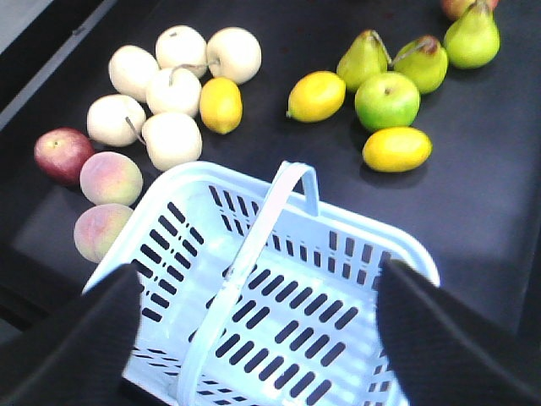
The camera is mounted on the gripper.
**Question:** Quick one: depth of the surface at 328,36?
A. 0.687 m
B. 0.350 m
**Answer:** A

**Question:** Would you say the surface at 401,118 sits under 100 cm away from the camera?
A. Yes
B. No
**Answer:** A

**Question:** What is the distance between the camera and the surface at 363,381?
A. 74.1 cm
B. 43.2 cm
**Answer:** B

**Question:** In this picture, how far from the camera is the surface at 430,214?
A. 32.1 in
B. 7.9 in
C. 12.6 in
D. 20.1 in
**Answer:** D

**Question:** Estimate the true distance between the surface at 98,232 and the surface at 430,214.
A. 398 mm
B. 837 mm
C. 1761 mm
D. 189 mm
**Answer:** A

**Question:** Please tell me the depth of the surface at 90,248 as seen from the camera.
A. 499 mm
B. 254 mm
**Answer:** A

